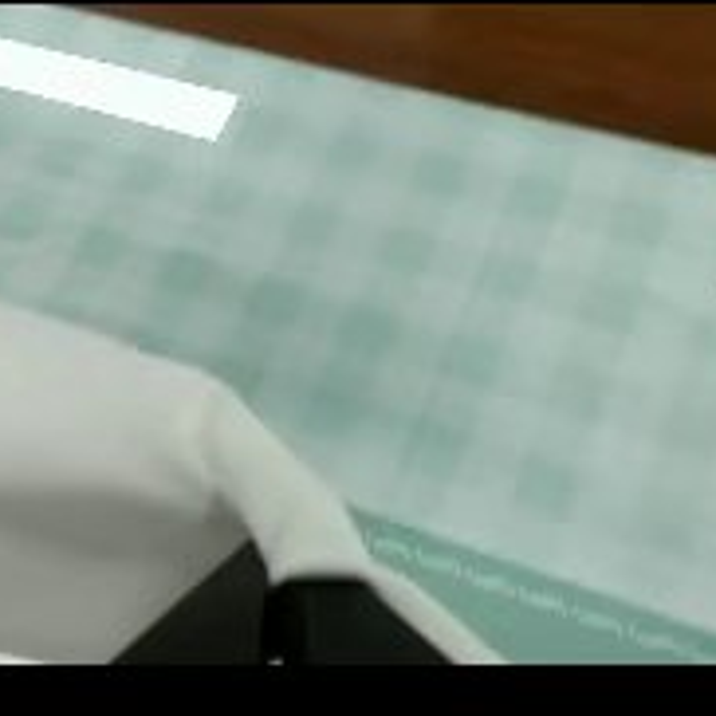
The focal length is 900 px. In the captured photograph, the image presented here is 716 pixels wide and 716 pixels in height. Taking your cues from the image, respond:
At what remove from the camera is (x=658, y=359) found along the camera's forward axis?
0.66 meters

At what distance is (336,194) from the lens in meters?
0.73

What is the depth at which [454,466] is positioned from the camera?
64.0 cm

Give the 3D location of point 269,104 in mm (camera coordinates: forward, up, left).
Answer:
(771, 216, 76)

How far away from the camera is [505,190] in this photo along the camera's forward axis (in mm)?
729

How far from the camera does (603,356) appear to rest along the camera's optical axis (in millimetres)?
667

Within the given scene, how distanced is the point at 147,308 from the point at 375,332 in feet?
0.58

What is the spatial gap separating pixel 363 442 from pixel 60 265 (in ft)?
0.93

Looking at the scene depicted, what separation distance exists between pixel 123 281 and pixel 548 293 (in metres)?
0.33

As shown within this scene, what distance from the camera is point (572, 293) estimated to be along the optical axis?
0.69 metres

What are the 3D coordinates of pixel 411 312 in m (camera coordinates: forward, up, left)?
(0.688, 0.034, -0.040)

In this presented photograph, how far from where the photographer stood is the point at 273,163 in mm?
745

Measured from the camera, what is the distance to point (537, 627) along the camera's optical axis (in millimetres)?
590

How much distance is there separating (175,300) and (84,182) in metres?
0.14

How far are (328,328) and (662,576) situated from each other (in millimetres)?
286

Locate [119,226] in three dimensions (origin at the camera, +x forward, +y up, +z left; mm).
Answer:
(721, 108, 193)

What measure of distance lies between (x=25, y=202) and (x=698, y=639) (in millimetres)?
593

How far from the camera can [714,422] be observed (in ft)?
2.11
